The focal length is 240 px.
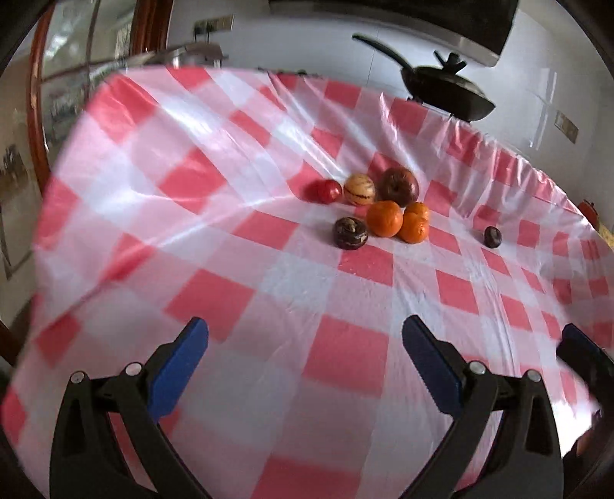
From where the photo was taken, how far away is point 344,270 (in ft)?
0.74

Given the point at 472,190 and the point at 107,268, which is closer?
the point at 107,268

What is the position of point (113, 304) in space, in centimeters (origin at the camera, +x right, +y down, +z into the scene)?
(-16.1, 4.3, 14.4)

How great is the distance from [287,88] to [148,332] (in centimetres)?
40.7

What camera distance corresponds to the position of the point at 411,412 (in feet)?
0.41

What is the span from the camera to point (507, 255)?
0.32 m

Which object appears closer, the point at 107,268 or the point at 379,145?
the point at 107,268

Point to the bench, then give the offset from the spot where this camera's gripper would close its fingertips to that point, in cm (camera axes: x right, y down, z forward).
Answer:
(268, 299), offset (-3.0, 0.2, 5.4)

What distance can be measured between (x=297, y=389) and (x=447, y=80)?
0.66 metres

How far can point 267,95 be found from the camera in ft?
0.96

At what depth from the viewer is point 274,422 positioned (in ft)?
0.37

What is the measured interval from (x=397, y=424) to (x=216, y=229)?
0.793 feet

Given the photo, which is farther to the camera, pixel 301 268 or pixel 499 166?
pixel 499 166

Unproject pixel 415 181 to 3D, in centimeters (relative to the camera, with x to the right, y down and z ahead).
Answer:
(16.7, -10.9, 32.2)

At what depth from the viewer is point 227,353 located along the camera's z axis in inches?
5.61

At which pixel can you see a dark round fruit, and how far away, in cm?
(350, 232), 24.2 cm

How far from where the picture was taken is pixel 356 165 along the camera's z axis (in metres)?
0.38

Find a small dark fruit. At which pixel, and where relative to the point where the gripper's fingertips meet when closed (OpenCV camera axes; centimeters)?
(492, 237), offset (32.5, -6.1, 18.8)

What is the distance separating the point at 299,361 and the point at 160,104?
0.24 m

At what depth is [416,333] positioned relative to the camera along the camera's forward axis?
0.09 metres
